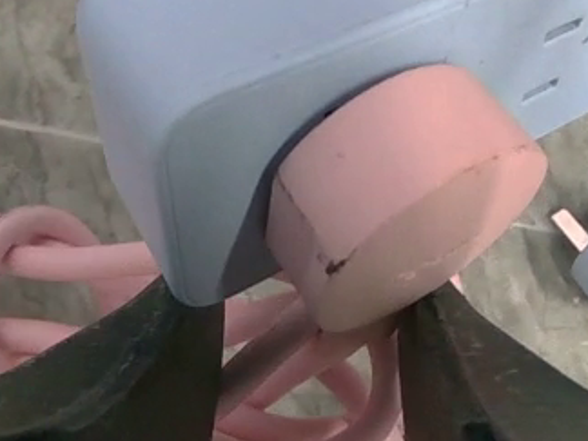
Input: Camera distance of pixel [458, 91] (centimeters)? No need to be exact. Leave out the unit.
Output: 9
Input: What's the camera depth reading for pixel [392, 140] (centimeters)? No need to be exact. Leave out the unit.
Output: 9
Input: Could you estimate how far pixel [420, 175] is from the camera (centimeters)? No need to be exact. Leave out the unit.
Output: 9
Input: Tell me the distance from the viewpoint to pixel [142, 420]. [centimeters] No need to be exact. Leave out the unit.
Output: 9
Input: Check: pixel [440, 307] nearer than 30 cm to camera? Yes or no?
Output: yes
